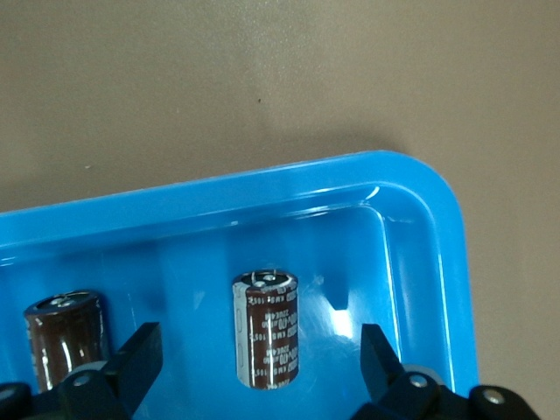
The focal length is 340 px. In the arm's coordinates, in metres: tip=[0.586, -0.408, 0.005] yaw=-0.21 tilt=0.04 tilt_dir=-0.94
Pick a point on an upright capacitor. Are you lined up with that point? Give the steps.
Upright capacitor: pixel (265, 329)
Where the gripper would land: (261, 342)
Offset right in the picture ≈ 0.003 m
Offset up in the picture ≈ 0.015 m
Picture right, in the arm's axes = (cos(yaw), sin(yaw)) = (cos(-0.21), sin(-0.21)) = (0.978, -0.208)
Picture up, in the arm's axes = (-sin(yaw), cos(yaw)) = (0.208, 0.978)
Move = offset right × picture right + offset up × picture up = 0.003 × (0.978, -0.208) + 0.015 × (0.208, 0.978) = (0.006, 0.014) m
Goal = tip + move = (0.586, -0.408) + (0.006, 0.014) = (0.592, -0.394) m
Length of the move = √(0.006² + 0.014²) = 0.015 m
Lined up (within 0.02 m)? 0.015 < 0.02, so yes
